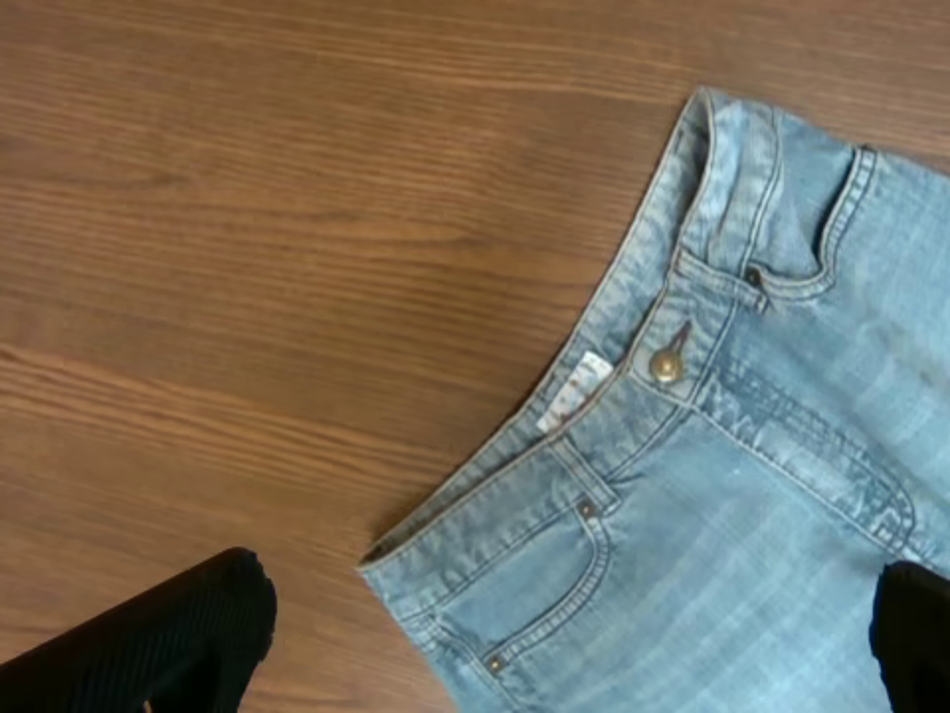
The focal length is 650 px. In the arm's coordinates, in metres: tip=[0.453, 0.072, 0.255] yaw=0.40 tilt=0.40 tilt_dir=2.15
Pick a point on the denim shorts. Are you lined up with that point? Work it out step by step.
Denim shorts: pixel (875, 375)
Where the gripper would land: (605, 390)
Gap right in the image ≈ 0.144 m
Gap up in the image ≈ 0.011 m
Image right, in the arm's axes = (cos(yaw), sin(yaw)) = (cos(0.40), sin(0.40)) = (0.921, 0.389)
Image up, in the arm's axes = (-sin(yaw), cos(yaw)) = (-0.389, 0.921)
Move = gap right × image right + gap up × image up = 0.144 × (0.921, 0.389) + 0.011 × (-0.389, 0.921) = (0.128, 0.066) m
Goal = tip + move = (0.453, 0.072) + (0.128, 0.066) = (0.581, 0.138) m
Distance to move = √(0.128² + 0.066²) = 0.144 m
Lined up (within 0.02 m)? 0.144 ≥ 0.02, so no
